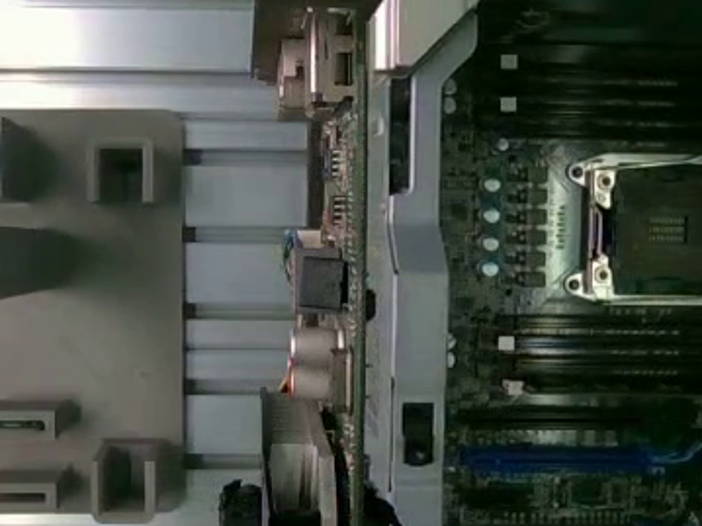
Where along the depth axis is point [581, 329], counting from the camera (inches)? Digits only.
15.7

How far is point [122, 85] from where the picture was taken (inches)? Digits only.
15.3

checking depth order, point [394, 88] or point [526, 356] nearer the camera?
point [394, 88]

